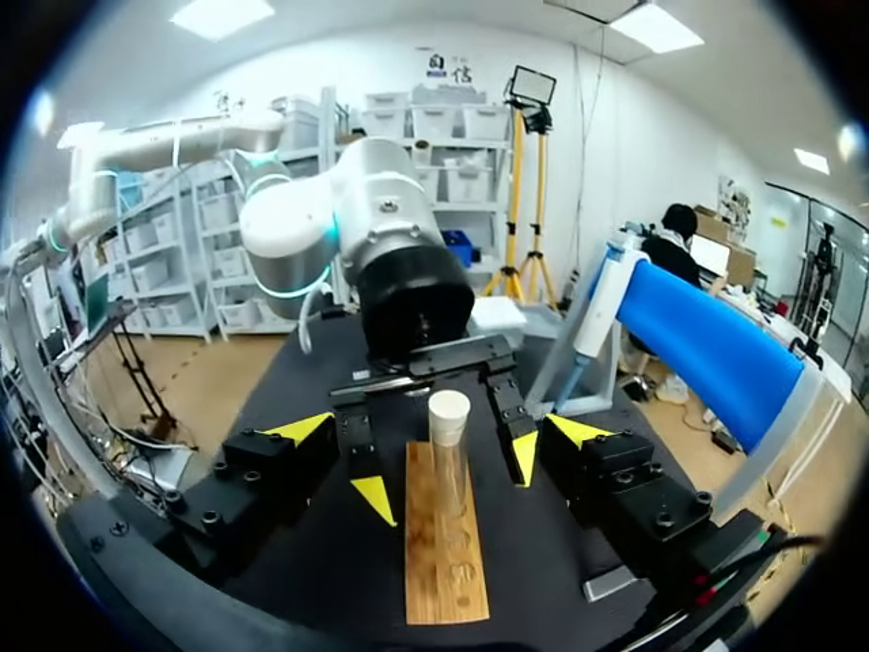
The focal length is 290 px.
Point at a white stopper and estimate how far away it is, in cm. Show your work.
Pixel: (448, 406)
Edge pixels: (429, 418), (466, 418)
Size in the image = 466 − 429 = 37 px
Physical size ≈ 1.9 cm
Distance = focal length × physical size / size in the image = 290 × 1.9 / 37 = 14.9 cm
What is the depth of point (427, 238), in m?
0.226
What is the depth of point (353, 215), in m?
0.234
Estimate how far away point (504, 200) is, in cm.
208.2
